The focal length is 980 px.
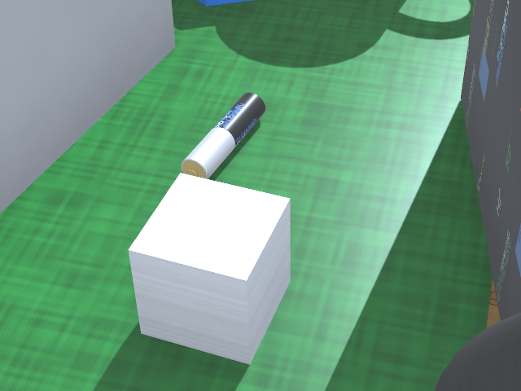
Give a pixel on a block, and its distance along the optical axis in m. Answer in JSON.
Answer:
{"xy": [212, 266], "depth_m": 0.260}

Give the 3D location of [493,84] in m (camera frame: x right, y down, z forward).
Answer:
(0.073, -0.035, 0.305)

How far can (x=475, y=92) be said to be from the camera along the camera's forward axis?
338 mm

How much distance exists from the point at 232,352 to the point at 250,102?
0.366ft

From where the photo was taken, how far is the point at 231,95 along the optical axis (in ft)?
1.238

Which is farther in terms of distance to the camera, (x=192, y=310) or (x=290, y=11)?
(x=290, y=11)

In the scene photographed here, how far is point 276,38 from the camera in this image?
1.337 feet

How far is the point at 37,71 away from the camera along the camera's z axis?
32.4cm

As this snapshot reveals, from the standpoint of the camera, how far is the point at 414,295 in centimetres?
29.7

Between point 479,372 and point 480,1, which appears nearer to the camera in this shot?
point 479,372

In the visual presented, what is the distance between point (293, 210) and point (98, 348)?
8.2cm

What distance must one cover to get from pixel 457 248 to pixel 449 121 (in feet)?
0.220

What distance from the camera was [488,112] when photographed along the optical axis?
31.4 centimetres

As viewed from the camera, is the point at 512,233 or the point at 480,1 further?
the point at 480,1

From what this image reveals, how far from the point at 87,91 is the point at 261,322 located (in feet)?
0.403

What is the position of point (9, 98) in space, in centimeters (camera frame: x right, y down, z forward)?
(-8.1, -3.1, 31.5)

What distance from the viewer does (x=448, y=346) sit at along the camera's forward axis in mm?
282

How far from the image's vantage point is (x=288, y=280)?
300mm
